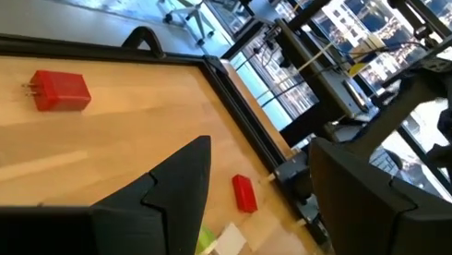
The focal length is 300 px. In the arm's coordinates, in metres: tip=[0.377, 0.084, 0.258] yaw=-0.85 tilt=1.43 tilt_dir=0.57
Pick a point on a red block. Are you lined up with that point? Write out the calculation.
Red block: at (59, 88)
Where the gripper would land, going straight down: below the image
Gap right in the image ≈ -0.079 m
Gap up in the image ≈ 0.233 m
Image right, in the arm's axes = (cos(yaw), sin(yaw)) = (cos(-0.85), sin(-0.85)) = (0.660, -0.751)
Image up, in the arm's axes = (-sin(yaw), cos(yaw)) = (0.751, 0.660)
Move = gap right · image right + gap up · image up = -0.079 · (0.660, -0.751) + 0.233 · (0.751, 0.660) = (0.123, 0.213) m
New position = tip + move = (0.377, 0.084) + (0.123, 0.213) = (0.500, 0.297) m
Distance to move = √(0.123² + 0.213²) = 0.246 m
Lined up (within 0.02 m)? 0.246 ≥ 0.02, so no
